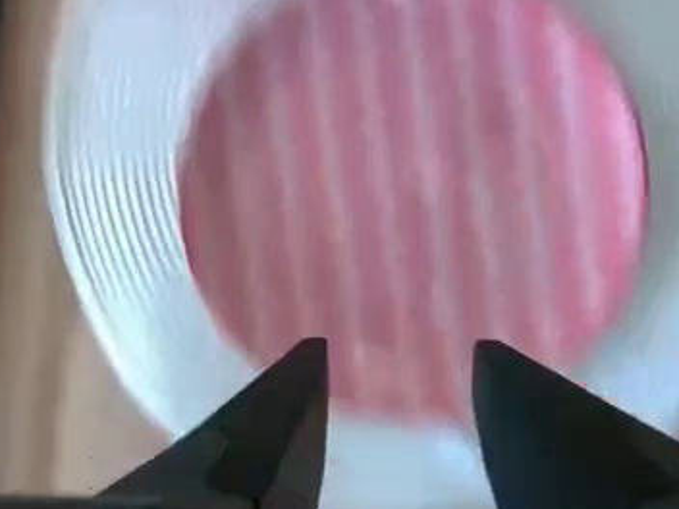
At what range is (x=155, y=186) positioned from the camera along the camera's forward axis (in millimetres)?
316

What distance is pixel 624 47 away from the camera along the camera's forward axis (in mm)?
290

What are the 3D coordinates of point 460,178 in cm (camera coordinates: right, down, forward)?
(5.7, -3.6, 29.5)

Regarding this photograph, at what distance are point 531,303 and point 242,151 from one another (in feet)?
0.506

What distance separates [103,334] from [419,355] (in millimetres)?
163

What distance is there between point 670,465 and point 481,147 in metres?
0.244

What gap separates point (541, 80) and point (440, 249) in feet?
0.296

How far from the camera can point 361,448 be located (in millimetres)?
314

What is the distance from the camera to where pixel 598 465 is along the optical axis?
64mm

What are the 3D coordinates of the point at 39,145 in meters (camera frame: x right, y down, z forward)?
(-0.155, -0.056, 0.322)

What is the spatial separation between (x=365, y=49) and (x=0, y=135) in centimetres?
19.3

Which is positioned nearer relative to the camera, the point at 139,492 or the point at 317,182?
the point at 139,492

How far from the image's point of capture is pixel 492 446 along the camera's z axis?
0.306 feet

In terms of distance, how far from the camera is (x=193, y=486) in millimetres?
56

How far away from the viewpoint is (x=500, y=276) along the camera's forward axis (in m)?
0.295

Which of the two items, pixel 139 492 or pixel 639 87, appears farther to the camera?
pixel 639 87

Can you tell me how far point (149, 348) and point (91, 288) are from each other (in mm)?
43

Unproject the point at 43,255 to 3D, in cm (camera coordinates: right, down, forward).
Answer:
(-15.4, 0.0, 32.6)

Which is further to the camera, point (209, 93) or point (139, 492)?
point (209, 93)

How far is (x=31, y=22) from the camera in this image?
318mm

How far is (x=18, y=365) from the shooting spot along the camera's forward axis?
0.331 m
